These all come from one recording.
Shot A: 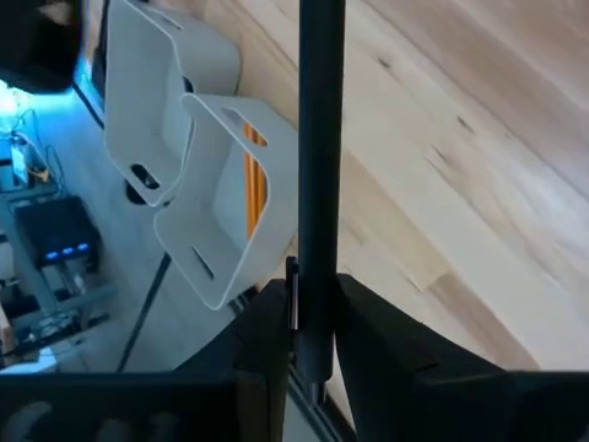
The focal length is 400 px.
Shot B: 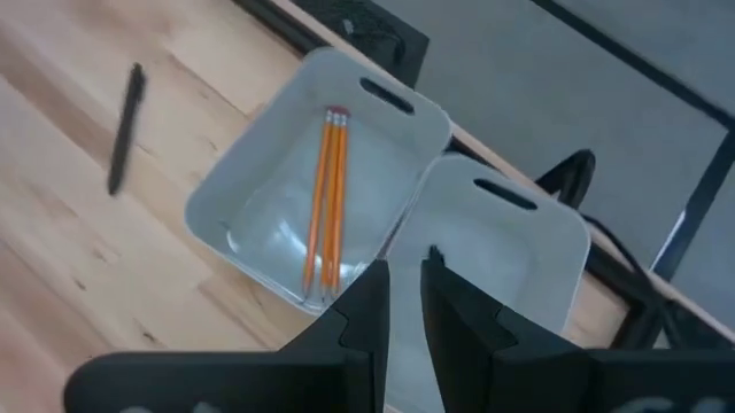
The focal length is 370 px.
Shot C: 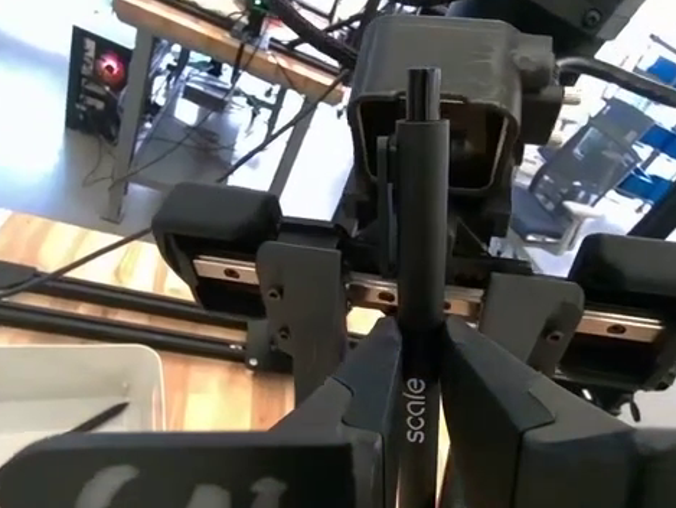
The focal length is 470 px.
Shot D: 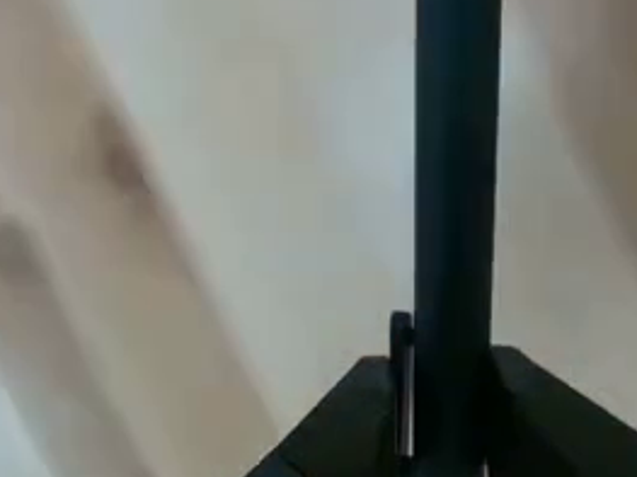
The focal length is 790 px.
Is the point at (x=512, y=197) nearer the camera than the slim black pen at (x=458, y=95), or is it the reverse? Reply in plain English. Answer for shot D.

Of the point at (x=512, y=197) and the slim black pen at (x=458, y=95), the shallower in depth is the slim black pen at (x=458, y=95).

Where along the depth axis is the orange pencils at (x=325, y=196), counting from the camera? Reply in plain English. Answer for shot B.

The estimated depth of the orange pencils at (x=325, y=196) from the camera is 35.5 centimetres.

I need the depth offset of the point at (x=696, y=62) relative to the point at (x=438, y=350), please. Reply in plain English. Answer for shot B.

The depth gap between the point at (x=438, y=350) and the farther point at (x=696, y=62) is 142.2 centimetres.

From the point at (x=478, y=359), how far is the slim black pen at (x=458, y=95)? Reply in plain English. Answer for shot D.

The slim black pen at (x=458, y=95) lies at a distance from the point at (x=478, y=359) of about 3.3 centimetres.

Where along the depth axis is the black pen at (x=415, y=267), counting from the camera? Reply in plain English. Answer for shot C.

The distance from the camera to the black pen at (x=415, y=267) comes out to 9.1 centimetres.

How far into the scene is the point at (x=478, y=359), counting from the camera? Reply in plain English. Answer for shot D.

The point at (x=478, y=359) has a depth from the camera of 9.7 centimetres.

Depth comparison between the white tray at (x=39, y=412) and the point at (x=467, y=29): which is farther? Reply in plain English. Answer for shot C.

Ranking the white tray at (x=39, y=412) and the point at (x=467, y=29) by depth, the farther comes out as the white tray at (x=39, y=412).

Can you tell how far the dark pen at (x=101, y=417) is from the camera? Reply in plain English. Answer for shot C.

By my estimate, the dark pen at (x=101, y=417) is 49.0 centimetres from the camera.

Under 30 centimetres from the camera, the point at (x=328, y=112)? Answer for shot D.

Yes

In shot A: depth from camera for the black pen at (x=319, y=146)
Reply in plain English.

Seen from the camera, the black pen at (x=319, y=146) lies at a depth of 8.9 centimetres.

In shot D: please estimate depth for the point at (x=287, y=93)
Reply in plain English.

The point at (x=287, y=93) lies at roughly 15.8 centimetres from the camera.

